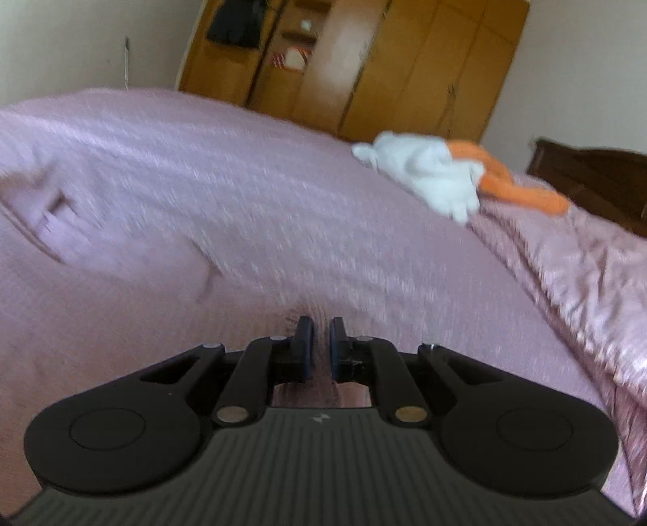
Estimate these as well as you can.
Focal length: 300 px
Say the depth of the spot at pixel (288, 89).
roughly 2.43 meters
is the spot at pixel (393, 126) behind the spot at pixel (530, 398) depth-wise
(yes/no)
yes
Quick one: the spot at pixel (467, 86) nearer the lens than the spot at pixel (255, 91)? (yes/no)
yes
